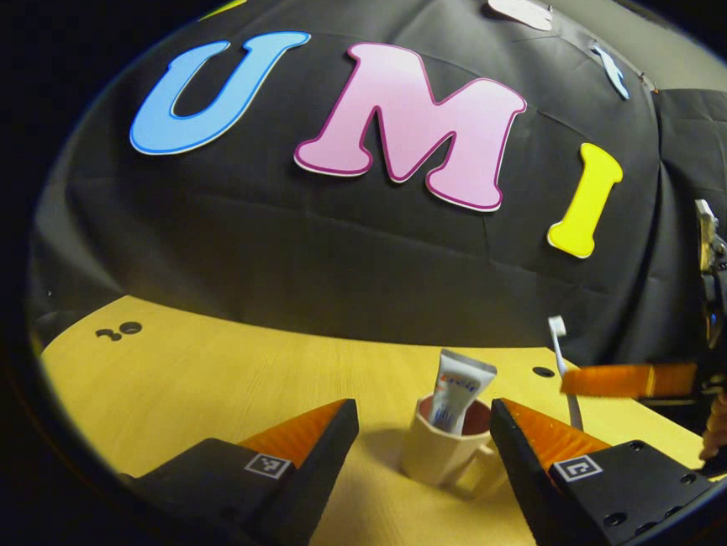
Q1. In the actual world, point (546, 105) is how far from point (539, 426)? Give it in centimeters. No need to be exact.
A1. Best guess: 63 cm.

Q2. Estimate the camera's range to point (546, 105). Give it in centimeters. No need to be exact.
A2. 36 cm, roughly.

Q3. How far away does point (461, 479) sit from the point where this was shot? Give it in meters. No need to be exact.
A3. Looks like 0.19 m.

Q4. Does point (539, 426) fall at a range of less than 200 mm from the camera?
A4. yes

